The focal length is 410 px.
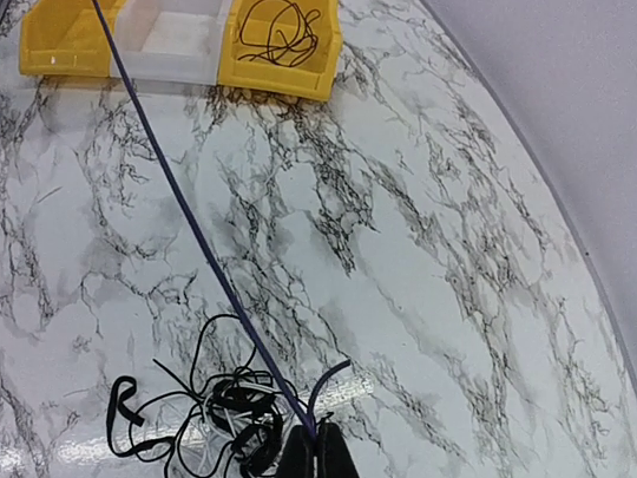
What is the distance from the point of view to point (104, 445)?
249mm

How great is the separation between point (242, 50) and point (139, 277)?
12.06 inches

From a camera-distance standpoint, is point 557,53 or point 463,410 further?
point 557,53

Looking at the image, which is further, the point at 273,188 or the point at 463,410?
the point at 273,188

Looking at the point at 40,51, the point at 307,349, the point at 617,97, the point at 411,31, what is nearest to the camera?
the point at 307,349

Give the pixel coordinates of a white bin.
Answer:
(186, 56)

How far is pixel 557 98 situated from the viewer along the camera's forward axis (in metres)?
0.465

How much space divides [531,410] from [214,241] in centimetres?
34.3

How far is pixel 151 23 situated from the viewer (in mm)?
446

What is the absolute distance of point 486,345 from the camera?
36.0 centimetres

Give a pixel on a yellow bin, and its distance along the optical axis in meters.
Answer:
(287, 79), 0.403 meters

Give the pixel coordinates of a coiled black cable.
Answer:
[275,26]

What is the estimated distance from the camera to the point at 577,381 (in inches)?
14.36

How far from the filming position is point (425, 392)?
0.327 metres

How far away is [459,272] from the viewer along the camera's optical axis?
0.390m

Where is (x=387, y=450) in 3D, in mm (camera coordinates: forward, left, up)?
(298, -56, -171)

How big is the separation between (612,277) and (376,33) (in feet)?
1.560

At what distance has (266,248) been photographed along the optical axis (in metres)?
0.354

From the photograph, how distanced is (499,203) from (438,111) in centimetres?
14.5

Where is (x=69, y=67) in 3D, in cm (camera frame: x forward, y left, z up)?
(35.8, 27.1, 18.5)
